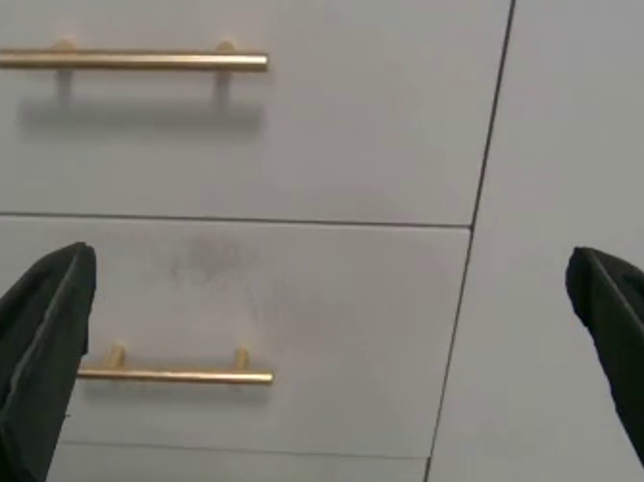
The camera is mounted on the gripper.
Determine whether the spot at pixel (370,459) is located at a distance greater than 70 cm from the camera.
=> No
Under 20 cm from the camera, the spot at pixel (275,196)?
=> No
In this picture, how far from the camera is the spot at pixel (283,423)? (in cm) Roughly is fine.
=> The camera is 55 cm from the spot at pixel (283,423).
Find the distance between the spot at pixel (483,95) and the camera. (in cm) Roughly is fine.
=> Estimated at 40 cm.
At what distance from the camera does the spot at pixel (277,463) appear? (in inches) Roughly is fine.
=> The depth is 23 in.
